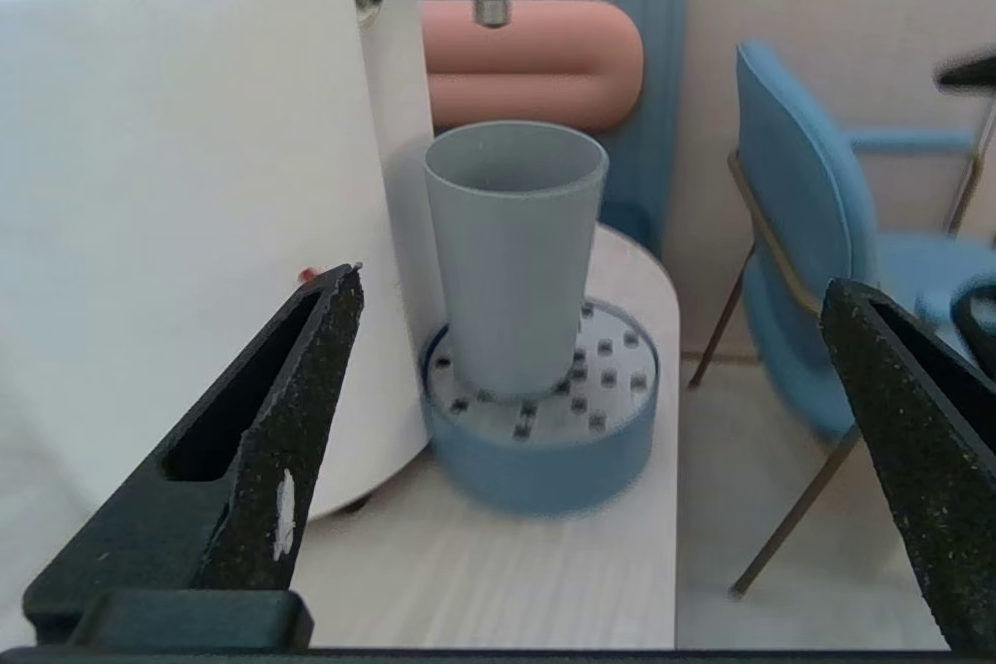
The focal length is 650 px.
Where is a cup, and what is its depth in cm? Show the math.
Location: (515, 171)
Endpoints: (516, 121), (516, 396)
Size in pixels = 396 - 121 = 275 px
True size ≈ 13.4 cm
Depth = focal length × true size / size in pixels = 650 × 13.4 / 275 = 31.7 cm
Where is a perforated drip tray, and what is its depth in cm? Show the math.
Location: (542, 453)
Endpoints: (431, 433), (656, 391)
Size in pixels = √((656 - 431)² + (433 - 391)²) = 229 px
True size ≈ 11.5 cm
Depth = focal length × true size / size in pixels = 650 × 11.5 / 229 = 32.6 cm
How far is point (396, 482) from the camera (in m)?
0.345
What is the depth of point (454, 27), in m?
1.093
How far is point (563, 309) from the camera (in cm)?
30.9
